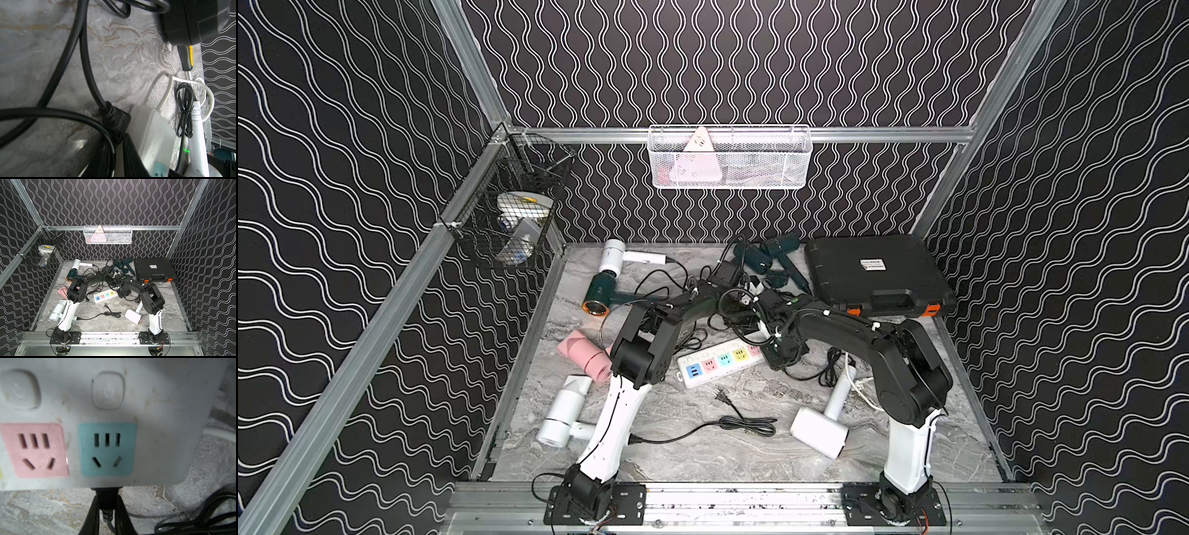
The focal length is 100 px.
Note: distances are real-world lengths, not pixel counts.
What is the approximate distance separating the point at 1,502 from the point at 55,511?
0.057 m

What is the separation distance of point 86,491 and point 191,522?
0.145 meters

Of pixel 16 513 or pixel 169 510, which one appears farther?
pixel 169 510

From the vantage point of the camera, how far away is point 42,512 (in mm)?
112

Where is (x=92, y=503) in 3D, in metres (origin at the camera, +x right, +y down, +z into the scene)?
(-0.019, 0.039, 0.072)

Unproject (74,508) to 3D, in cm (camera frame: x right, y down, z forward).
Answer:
(-5.4, 7.1, 11.7)

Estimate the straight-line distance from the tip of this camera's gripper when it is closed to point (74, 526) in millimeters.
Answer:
79

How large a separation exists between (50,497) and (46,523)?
0.043 m

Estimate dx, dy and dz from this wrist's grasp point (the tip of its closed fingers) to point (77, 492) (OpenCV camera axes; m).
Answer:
(-0.036, -0.001, 0.013)

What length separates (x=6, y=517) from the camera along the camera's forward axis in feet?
0.349

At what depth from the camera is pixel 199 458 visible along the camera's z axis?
0.384 feet

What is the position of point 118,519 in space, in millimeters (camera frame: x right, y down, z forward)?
(0, 43, 63)

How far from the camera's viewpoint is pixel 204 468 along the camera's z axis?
124 millimetres

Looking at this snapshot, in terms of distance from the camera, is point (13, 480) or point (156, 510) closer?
point (13, 480)

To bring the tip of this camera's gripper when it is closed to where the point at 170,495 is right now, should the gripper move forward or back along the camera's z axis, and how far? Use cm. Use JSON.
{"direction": "forward", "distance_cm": 3.7}

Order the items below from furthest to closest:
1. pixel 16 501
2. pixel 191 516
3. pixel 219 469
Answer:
pixel 191 516 > pixel 219 469 > pixel 16 501

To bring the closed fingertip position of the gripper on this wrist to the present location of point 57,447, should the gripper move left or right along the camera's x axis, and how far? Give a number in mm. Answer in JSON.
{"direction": "left", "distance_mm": 23}

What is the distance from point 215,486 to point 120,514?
0.143m

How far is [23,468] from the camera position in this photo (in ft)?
0.165

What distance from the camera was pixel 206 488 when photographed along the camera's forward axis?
137 mm

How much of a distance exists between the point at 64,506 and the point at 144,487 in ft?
0.320

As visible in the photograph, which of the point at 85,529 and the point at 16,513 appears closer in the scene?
the point at 85,529

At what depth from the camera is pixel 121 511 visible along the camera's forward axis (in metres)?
0.064

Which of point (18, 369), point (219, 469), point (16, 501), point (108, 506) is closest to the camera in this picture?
point (18, 369)

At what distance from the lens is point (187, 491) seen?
0.134 meters

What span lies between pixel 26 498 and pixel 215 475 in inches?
8.66

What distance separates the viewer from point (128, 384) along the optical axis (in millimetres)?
49
